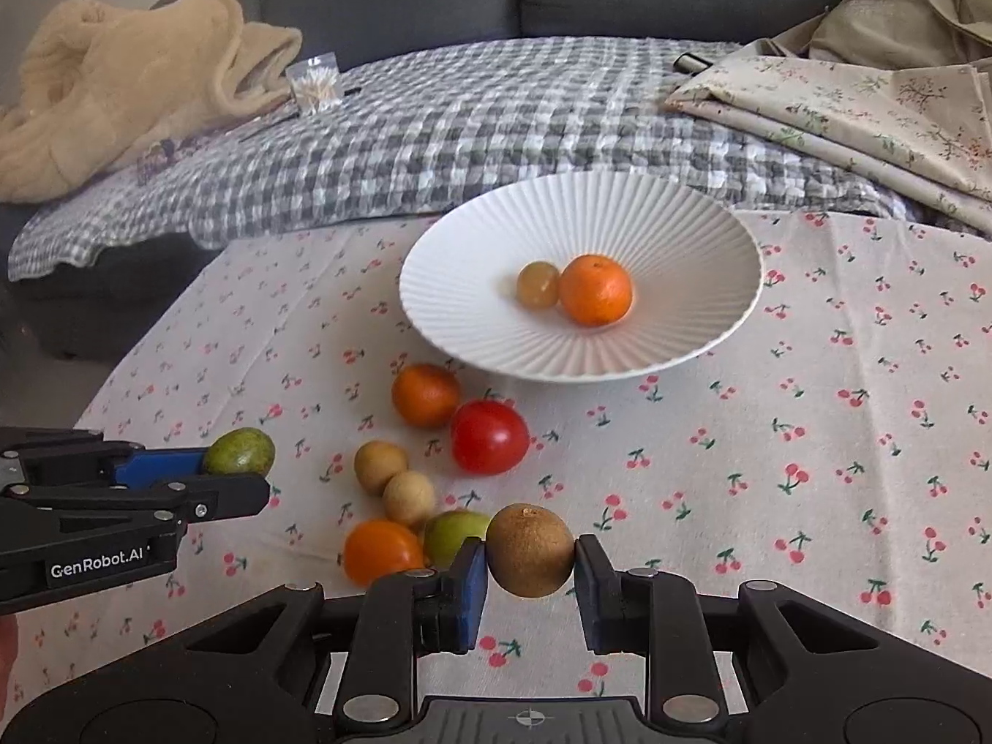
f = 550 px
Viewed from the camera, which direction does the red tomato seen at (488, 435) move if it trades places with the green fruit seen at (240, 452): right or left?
left
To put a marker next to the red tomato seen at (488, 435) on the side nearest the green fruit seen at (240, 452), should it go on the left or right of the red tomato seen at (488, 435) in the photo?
left
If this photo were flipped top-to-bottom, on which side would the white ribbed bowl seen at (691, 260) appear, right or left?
right
